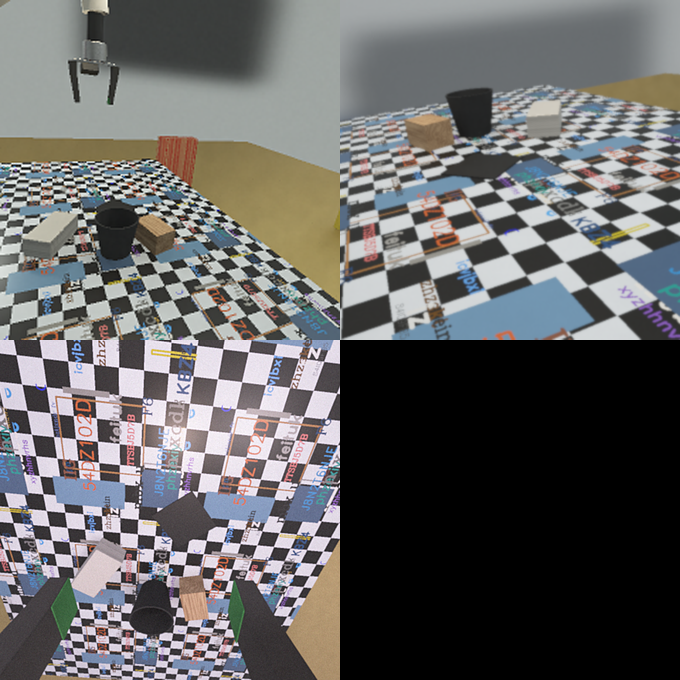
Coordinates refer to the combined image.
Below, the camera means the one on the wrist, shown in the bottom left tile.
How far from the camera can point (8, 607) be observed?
519 millimetres

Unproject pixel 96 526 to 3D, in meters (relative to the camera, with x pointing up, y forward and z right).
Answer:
(-0.030, 0.405, -0.136)

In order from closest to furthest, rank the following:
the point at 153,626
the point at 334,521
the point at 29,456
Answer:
the point at 29,456 < the point at 334,521 < the point at 153,626

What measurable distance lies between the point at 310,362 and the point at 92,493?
0.37m

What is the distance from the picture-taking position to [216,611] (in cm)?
51.4

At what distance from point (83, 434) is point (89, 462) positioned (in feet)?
0.14

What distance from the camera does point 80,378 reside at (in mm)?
293

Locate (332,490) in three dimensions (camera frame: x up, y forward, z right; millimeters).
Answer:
(33, 364, 272)

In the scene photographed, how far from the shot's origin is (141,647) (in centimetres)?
58.7

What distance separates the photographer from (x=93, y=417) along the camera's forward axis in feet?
1.04

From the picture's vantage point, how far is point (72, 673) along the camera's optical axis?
0.66 m

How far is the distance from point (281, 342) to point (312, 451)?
0.16 m

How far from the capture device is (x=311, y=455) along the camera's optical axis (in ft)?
1.10

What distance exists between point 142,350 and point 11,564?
0.47m

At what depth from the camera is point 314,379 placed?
0.949ft

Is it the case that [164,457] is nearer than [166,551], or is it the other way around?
[164,457]

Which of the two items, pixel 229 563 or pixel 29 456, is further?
pixel 229 563
